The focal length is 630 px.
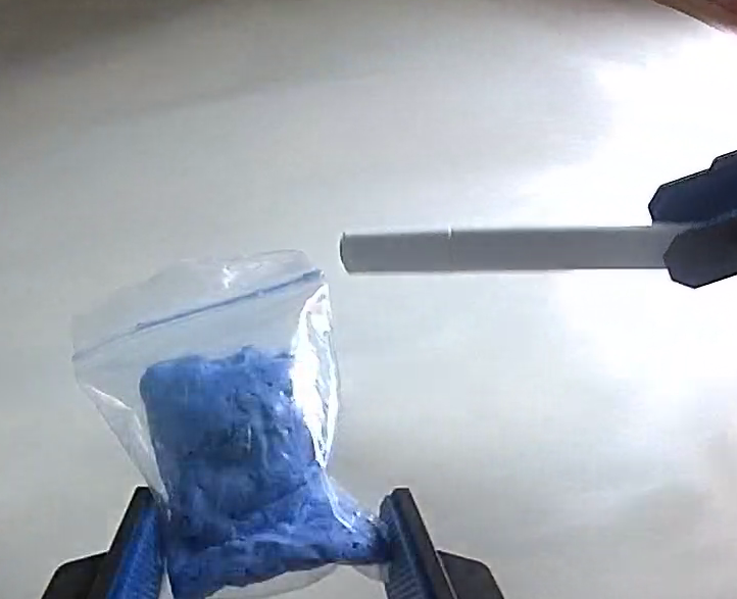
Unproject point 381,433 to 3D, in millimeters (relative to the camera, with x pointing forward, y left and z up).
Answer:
(179, -4, -38)

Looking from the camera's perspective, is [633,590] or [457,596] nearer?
[457,596]

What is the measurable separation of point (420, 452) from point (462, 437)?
0.57 inches

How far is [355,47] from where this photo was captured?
302 mm

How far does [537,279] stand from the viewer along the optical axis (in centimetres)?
22.4

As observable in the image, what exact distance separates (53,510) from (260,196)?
0.437 feet

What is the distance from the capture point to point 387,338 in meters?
0.199

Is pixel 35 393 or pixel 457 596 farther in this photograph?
pixel 35 393

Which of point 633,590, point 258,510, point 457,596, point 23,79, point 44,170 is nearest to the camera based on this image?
point 457,596

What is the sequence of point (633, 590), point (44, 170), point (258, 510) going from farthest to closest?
1. point (44, 170)
2. point (633, 590)
3. point (258, 510)

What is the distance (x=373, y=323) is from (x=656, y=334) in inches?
4.23

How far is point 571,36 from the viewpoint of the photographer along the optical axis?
34.5cm

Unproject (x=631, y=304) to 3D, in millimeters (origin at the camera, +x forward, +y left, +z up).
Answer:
(223, -99, 0)

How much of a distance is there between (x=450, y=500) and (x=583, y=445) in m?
0.049

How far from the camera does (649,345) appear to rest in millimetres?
213

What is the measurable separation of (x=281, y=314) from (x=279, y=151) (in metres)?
0.135

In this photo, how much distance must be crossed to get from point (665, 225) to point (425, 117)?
0.140 metres

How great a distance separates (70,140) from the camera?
241 mm

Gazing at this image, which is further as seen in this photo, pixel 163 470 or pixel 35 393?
pixel 35 393

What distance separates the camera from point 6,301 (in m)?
0.190

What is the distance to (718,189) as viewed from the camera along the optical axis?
150 mm

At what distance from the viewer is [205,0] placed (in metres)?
0.322

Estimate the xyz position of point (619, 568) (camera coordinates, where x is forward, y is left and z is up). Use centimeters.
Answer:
(16.3, -7.6, -7.6)
